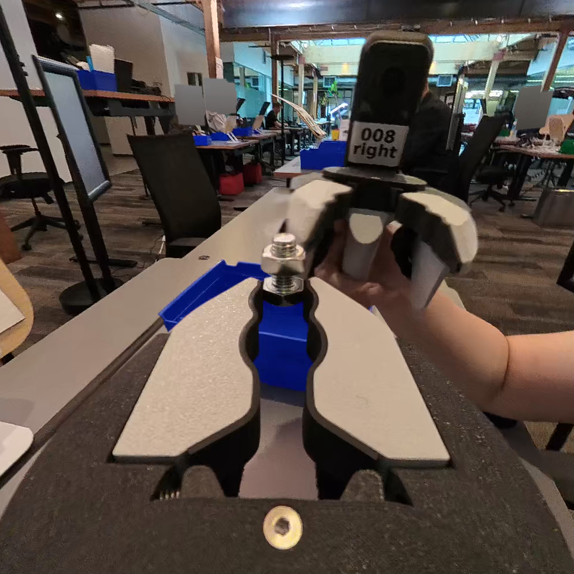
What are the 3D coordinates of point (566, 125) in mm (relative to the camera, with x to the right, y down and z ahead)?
(3257, -1865, 3880)

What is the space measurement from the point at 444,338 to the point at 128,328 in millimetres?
524

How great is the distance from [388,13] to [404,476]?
21.795 feet

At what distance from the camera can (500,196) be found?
431.7cm

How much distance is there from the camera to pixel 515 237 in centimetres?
328.4

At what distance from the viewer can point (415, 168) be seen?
206.3cm

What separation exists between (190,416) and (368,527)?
0.041 metres

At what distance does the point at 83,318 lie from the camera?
61.3cm

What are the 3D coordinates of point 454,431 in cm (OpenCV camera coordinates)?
(3.6, 3.1, 6.7)

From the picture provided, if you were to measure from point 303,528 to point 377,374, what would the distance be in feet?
0.138

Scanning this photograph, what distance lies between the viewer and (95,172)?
92.6 cm

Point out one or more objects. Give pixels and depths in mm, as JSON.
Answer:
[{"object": "silver hex nut", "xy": [283, 262], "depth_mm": 122}, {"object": "grey table", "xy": [69, 358], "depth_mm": 510}, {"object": "blue bin", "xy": [283, 350], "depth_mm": 414}]

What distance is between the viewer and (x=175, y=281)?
0.771 metres

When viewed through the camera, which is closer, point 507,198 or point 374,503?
point 374,503

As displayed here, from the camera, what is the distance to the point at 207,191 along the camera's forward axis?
65.54 inches

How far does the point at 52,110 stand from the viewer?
73.3 cm

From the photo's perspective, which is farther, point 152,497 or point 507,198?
point 507,198
